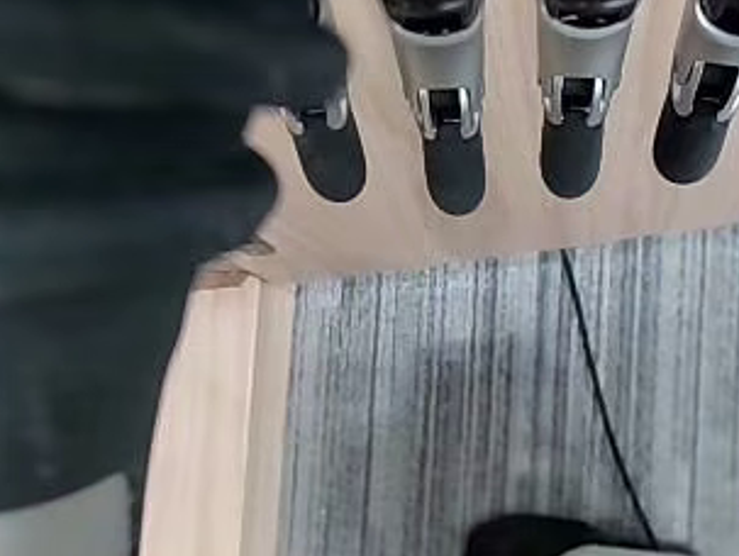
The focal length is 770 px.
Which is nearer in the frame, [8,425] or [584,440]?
[8,425]

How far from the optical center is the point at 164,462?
0.580 meters

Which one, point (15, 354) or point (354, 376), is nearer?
point (15, 354)

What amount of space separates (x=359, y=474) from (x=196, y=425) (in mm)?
136

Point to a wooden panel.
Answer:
[210, 545]

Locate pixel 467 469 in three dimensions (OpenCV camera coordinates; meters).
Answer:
(0.077, 0.153, 0.599)

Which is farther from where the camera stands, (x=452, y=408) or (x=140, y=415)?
(x=452, y=408)

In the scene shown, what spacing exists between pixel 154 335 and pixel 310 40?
2.8 cm

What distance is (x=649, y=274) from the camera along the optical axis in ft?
1.945

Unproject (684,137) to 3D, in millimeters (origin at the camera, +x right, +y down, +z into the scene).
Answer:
(65, -29, 161)

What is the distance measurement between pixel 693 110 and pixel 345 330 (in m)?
0.499

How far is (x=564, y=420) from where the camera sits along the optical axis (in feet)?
1.932

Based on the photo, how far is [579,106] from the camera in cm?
17.0

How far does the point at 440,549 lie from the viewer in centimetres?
59.3

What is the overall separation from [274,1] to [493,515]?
1.898 ft

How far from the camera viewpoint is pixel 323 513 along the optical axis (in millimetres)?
618

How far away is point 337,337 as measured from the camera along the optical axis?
63.9cm

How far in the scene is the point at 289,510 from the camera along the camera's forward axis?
2.044 ft
